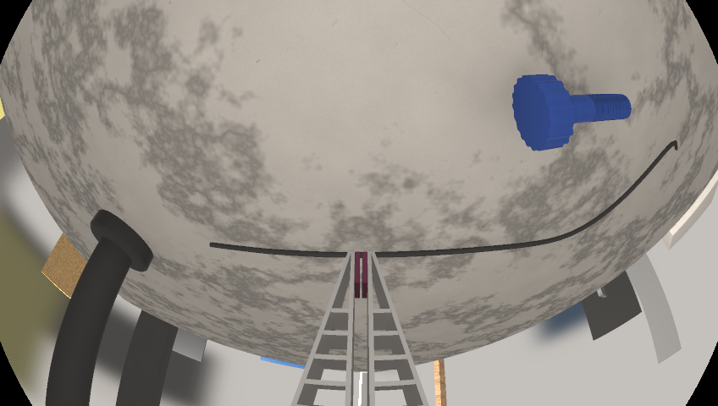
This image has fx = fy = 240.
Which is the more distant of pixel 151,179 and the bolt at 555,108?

Farther: pixel 151,179

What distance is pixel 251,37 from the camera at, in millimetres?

Approximately 67mm.

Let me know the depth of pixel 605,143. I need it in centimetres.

Its depth is about 8.3cm.

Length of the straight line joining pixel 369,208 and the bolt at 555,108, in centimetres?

Roughly 9.9cm.

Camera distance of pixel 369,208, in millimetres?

Maybe 128mm.

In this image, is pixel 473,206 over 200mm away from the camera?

No.

